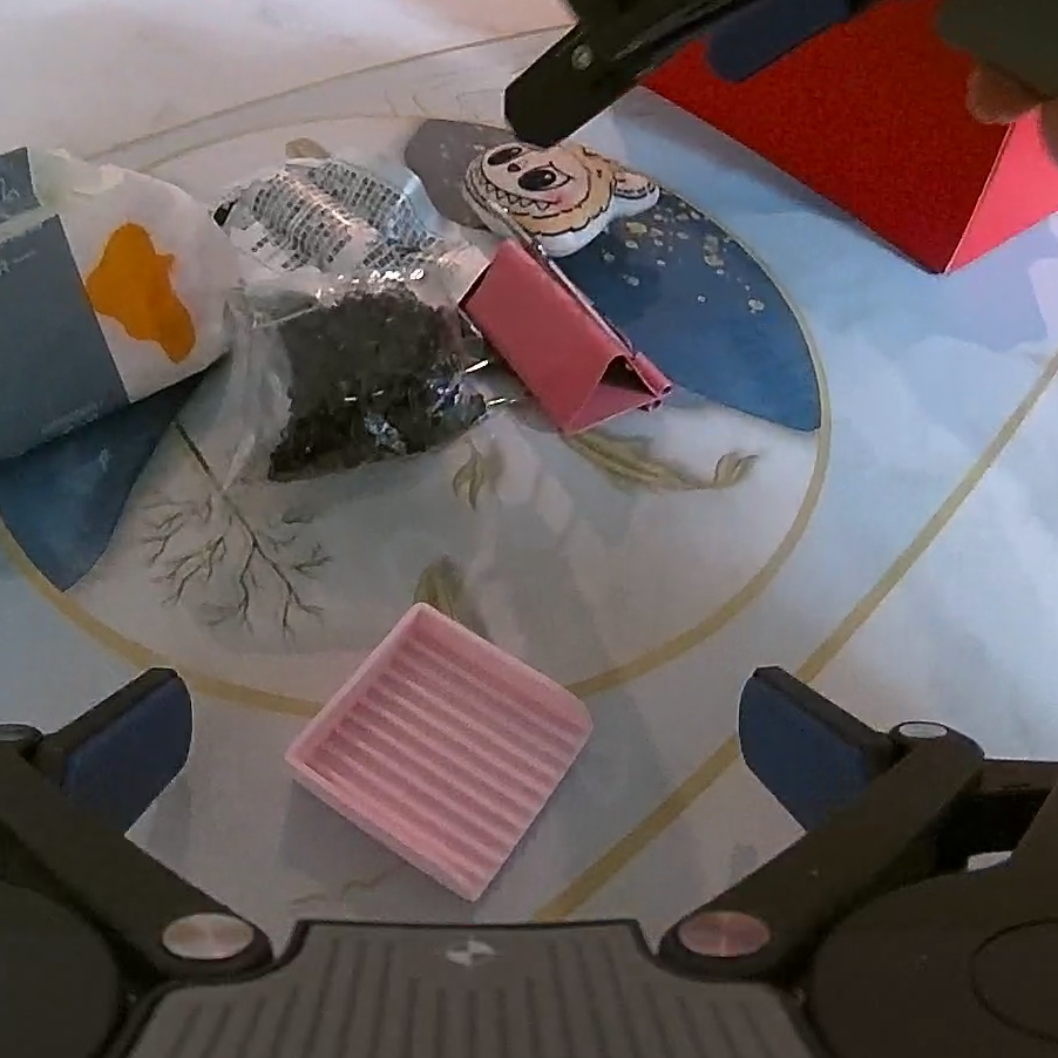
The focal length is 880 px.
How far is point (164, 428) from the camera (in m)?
0.21
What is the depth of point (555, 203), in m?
0.25
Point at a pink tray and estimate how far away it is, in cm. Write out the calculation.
Location: (439, 780)
Edge pixels: (347, 679), (539, 813)
Span in the image = √((539 − 347)² + (813 − 679)²) = 234 px
True span ≈ 4.4 cm
Depth = focal length × true span ÷ span in the image = 880 × 4.4 ÷ 234 = 16.5 cm
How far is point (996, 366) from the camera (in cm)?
26.3
